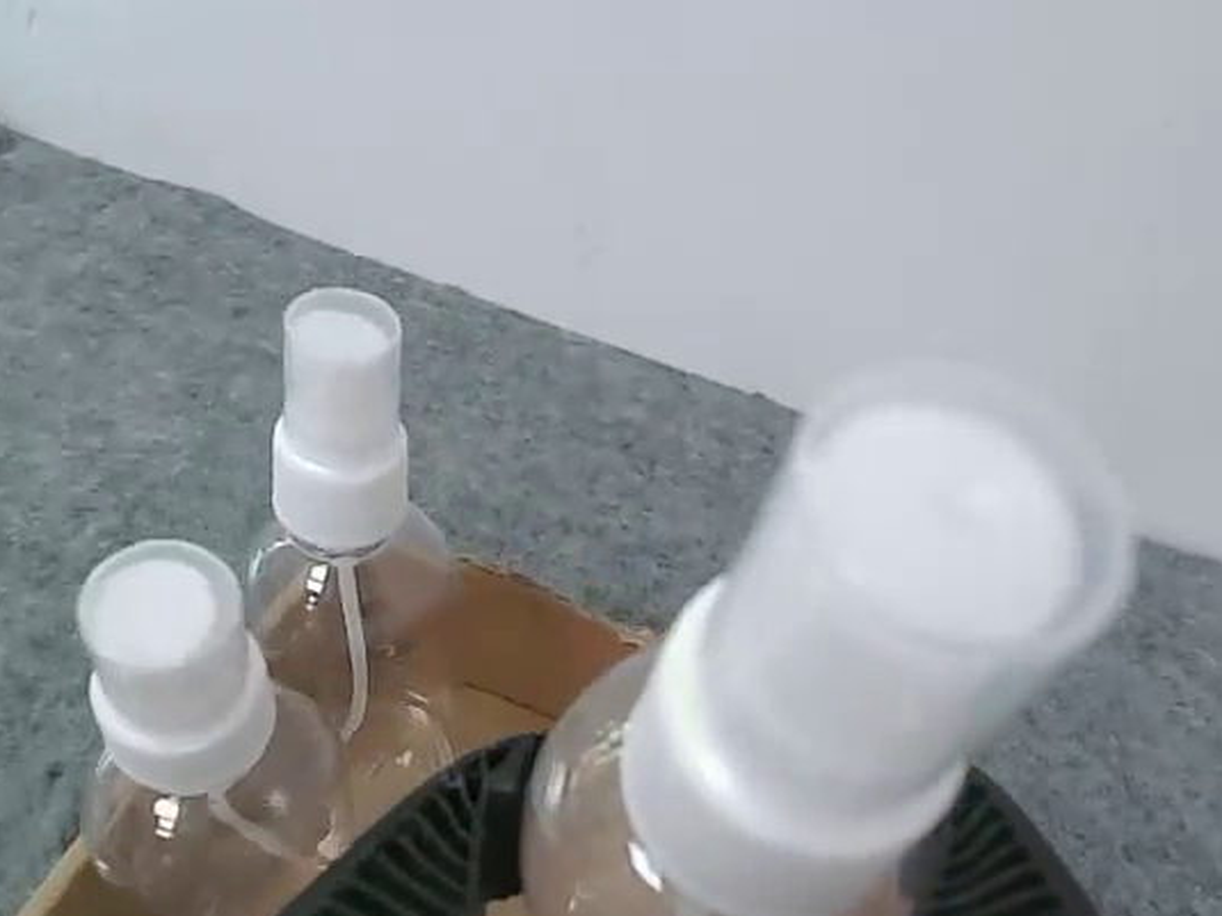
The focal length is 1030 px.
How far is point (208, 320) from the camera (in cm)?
42.5
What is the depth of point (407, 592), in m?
0.252
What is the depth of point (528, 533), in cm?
39.1
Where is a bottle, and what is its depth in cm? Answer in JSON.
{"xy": [350, 572], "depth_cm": 23.5}
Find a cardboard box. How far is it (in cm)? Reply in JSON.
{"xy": [533, 649], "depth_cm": 31.5}
